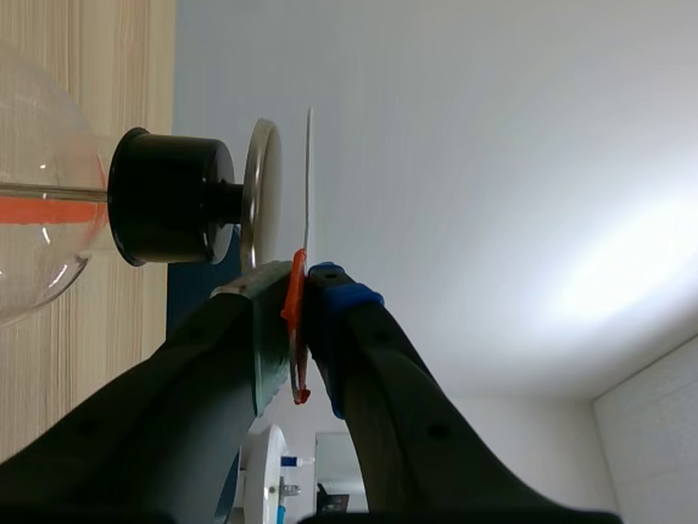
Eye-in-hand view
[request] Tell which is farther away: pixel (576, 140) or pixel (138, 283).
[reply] pixel (576, 140)
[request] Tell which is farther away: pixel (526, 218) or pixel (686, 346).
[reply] pixel (686, 346)
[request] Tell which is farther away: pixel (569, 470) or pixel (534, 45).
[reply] pixel (569, 470)
